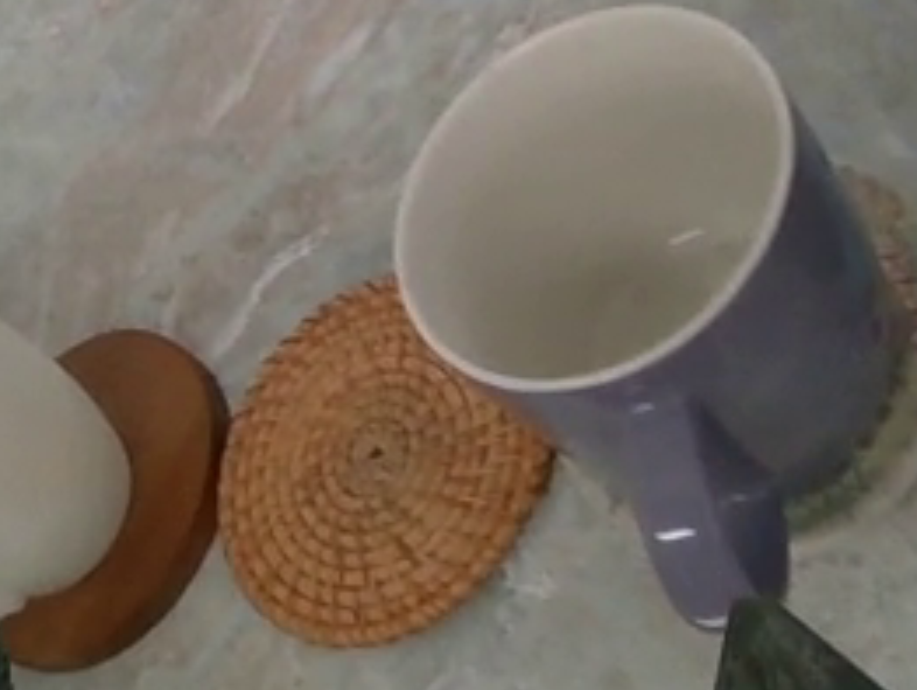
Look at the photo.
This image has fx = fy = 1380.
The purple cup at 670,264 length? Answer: ~11.8 cm
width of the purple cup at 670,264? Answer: ~7.4 cm
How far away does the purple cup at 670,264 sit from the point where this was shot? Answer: ~34.7 cm
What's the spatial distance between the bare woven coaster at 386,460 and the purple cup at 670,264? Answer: ~9.4 cm
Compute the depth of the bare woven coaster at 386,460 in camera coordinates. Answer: ~37.6 cm
